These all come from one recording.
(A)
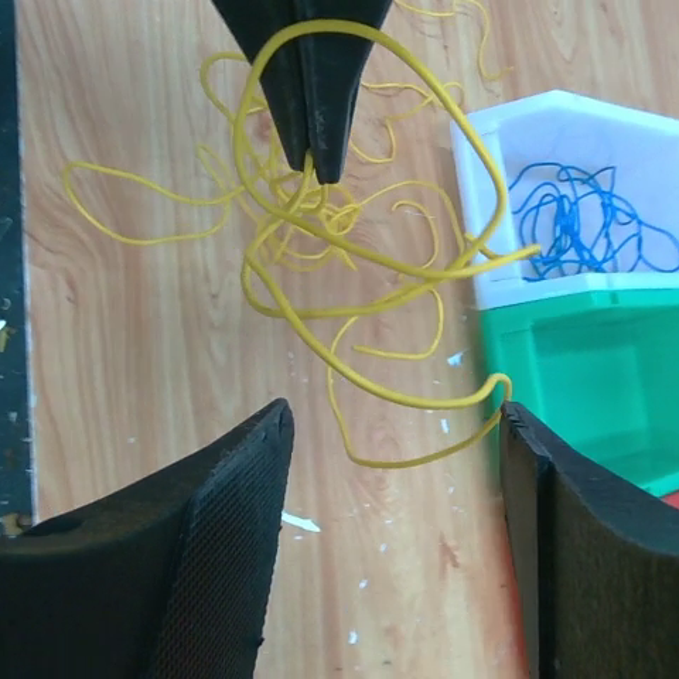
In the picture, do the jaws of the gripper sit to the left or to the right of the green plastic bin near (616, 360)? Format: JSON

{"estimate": "left"}

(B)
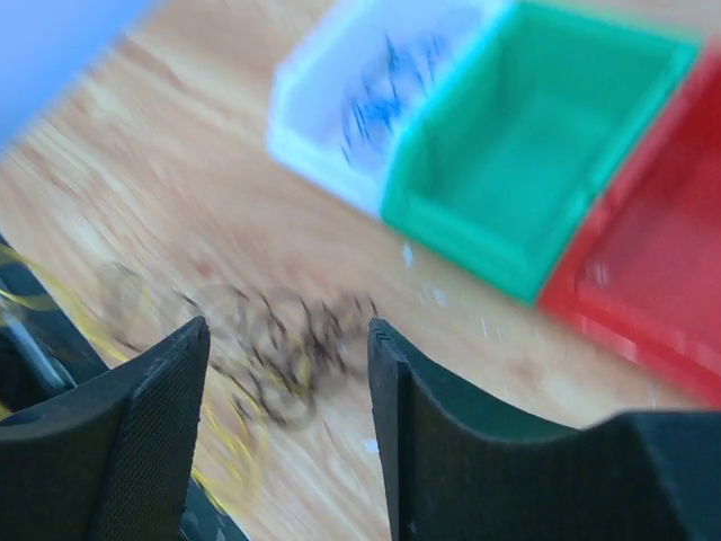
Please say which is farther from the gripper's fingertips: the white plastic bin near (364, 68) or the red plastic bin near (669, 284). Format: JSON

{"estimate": "white plastic bin"}

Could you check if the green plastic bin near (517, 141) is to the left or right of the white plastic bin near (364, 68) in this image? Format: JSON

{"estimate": "right"}

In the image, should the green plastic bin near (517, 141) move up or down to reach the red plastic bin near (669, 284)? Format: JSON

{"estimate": "down"}

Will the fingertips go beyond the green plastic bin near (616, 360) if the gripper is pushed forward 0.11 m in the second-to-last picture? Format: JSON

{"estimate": false}

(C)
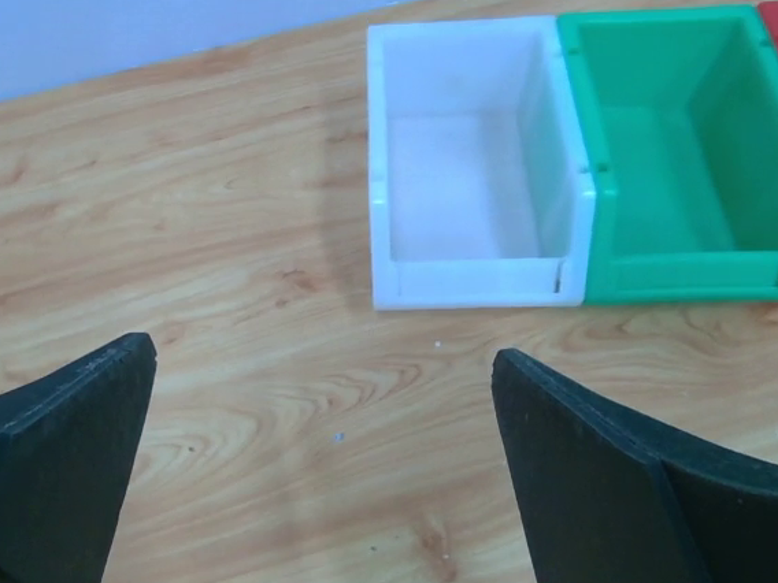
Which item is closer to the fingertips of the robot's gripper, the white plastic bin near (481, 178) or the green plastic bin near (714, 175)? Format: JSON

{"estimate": "white plastic bin"}

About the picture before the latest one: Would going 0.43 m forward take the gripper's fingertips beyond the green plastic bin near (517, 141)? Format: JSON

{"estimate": true}

